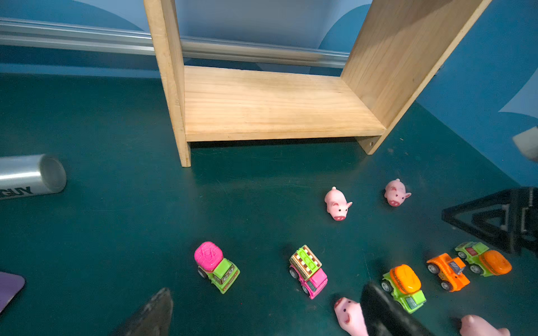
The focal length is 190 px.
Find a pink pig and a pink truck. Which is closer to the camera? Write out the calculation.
Pink pig: at (335, 200), depth ≈ 29.8 cm
Pink truck: at (305, 265), depth ≈ 21.9 cm
Comparison: 21.9 < 29.8
Closer: pink truck
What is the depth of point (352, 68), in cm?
43.7
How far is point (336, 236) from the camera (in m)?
0.288
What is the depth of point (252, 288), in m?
0.226
